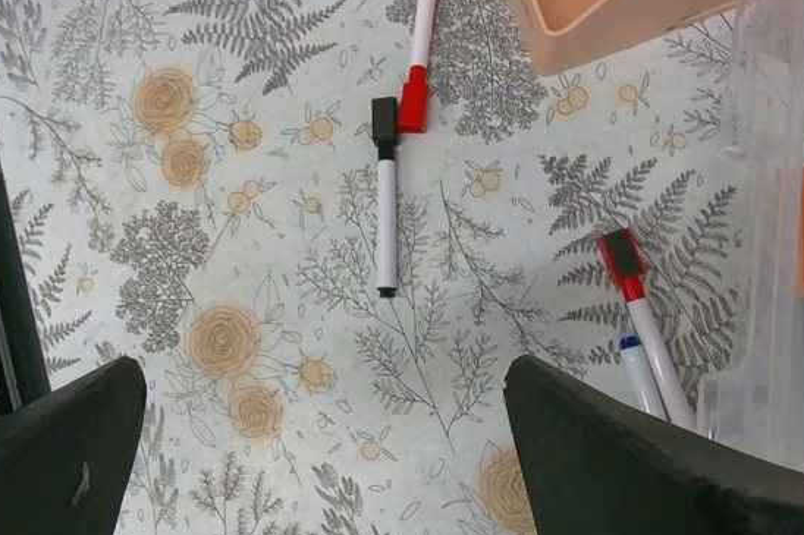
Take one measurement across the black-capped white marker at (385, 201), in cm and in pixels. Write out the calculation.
Real size ~ 10.4 cm
Edge pixels: (385, 97), (385, 296)
Size in the image = 296 - 97 = 199 px
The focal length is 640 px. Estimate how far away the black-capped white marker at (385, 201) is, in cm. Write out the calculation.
Depth = focal length * real size / size in the image = 640 * 10.4 / 199 = 33.4 cm
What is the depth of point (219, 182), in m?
0.36
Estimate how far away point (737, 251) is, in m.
0.30
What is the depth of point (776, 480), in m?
0.08
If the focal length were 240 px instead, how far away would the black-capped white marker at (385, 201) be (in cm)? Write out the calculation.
Depth = focal length * real size / size in the image = 240 * 10.4 / 199 = 12.5 cm
